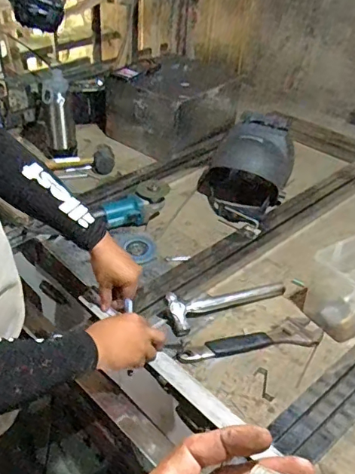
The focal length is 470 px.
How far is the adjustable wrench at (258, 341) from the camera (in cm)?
92.4
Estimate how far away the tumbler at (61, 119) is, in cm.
139.8
